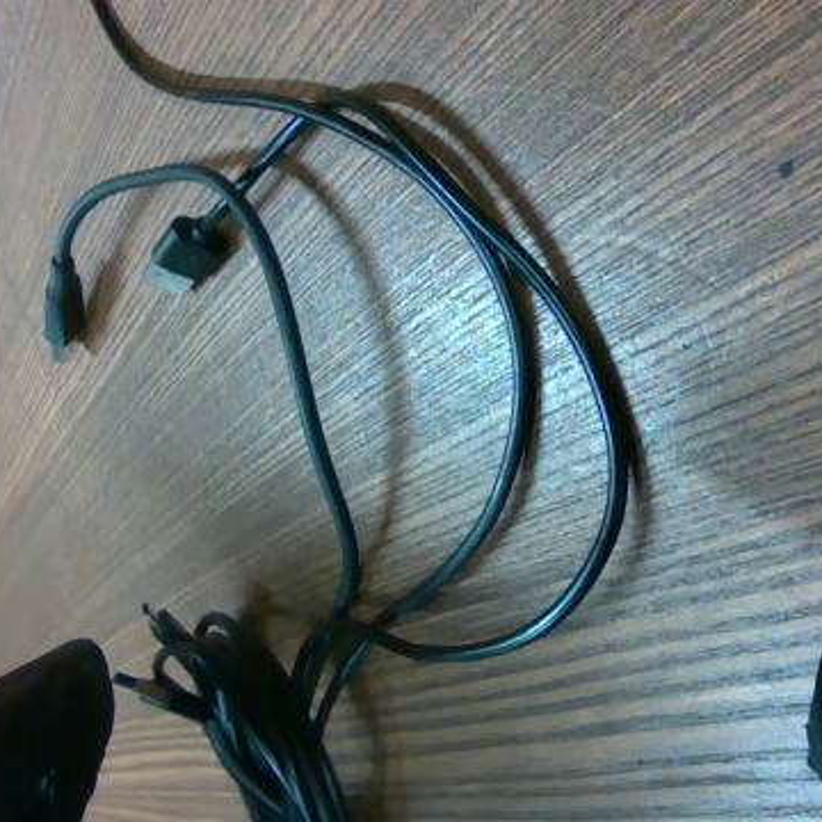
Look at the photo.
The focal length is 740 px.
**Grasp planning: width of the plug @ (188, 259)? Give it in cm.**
Best guess: 1.7 centimeters.

